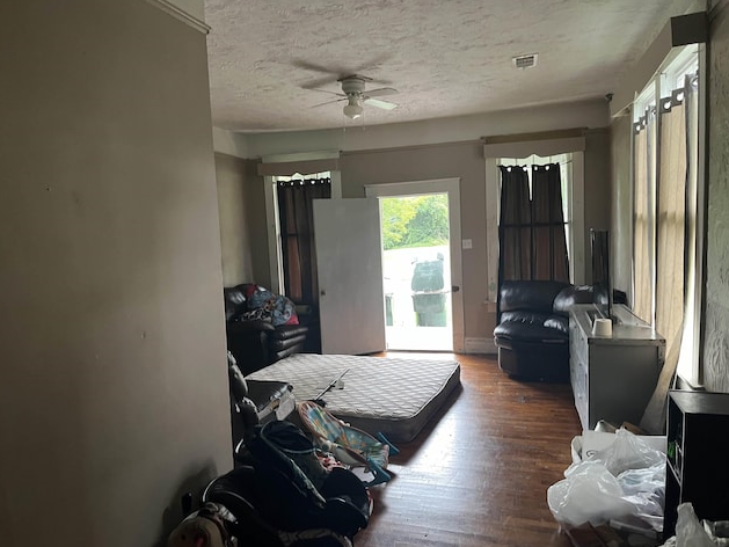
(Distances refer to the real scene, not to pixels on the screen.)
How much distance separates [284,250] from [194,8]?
414 cm

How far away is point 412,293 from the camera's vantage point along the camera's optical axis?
19.7 feet

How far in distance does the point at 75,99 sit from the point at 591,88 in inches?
166

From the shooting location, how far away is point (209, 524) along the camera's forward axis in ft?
5.91

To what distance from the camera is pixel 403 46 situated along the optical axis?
10.5 feet

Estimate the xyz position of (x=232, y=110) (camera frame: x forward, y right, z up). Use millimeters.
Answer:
(4736, -1228, 1515)

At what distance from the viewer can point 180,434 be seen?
201cm

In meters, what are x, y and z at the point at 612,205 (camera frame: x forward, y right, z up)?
(4.90, 2.39, 0.65)

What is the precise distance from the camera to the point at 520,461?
3.03 meters

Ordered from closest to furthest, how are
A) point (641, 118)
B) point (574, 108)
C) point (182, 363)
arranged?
1. point (182, 363)
2. point (641, 118)
3. point (574, 108)

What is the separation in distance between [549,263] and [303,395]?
2.97 meters

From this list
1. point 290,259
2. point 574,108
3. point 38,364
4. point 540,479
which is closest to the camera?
point 38,364

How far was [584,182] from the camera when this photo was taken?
513cm

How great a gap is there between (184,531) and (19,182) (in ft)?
4.12

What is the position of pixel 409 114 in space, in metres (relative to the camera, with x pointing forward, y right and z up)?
(5.18, 0.46, 1.62)

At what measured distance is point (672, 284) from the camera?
276cm

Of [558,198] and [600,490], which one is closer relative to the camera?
[600,490]

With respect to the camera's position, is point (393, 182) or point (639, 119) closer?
point (639, 119)

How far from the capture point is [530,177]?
5.32m

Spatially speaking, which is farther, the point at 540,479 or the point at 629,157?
the point at 629,157

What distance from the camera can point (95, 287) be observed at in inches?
63.9

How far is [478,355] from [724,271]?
3.68 m

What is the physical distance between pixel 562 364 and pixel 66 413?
12.9ft
